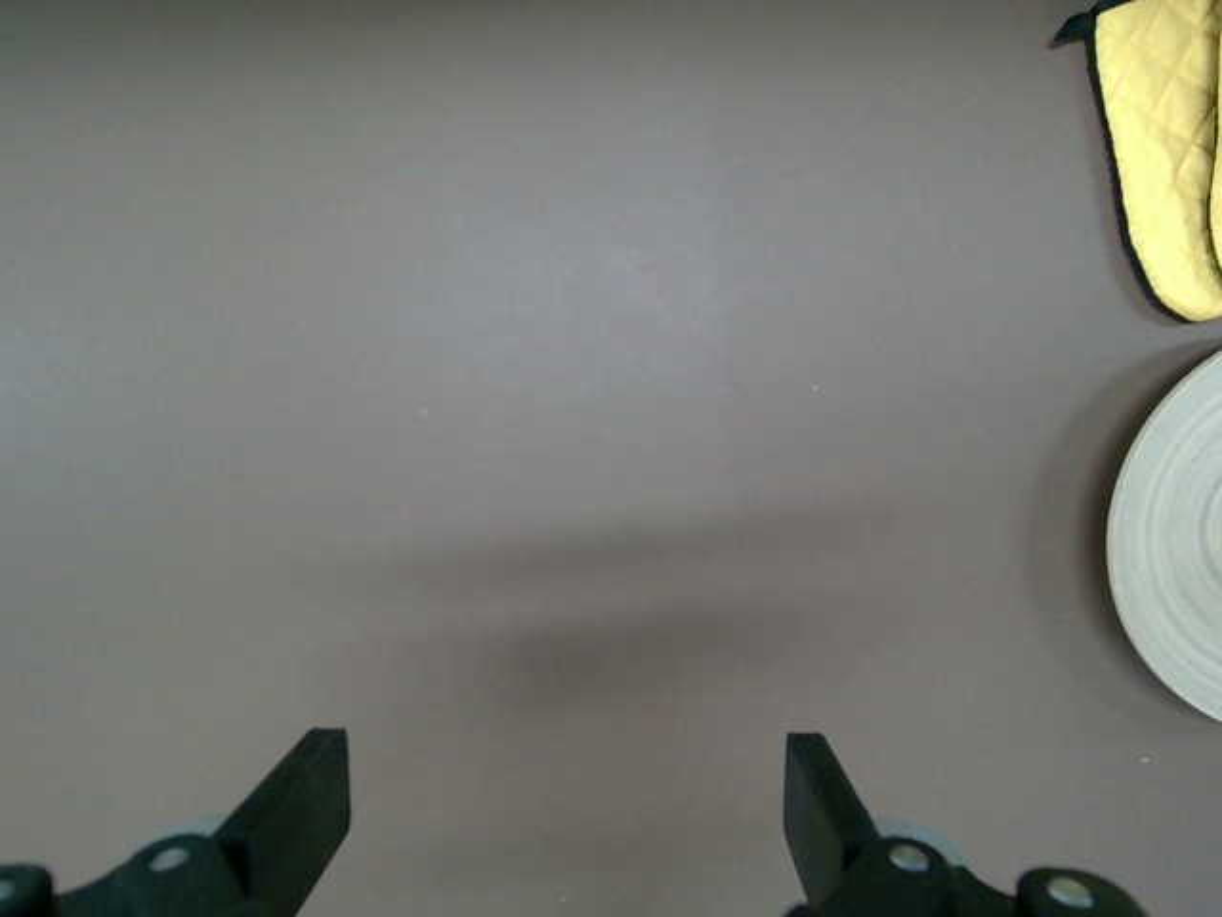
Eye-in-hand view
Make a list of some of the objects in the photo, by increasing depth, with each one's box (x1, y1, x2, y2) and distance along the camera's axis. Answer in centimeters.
1. yellow oven mitt: [1056, 0, 1222, 321]; 49.7 cm
2. white round plate: [1107, 353, 1222, 720]; 51.5 cm

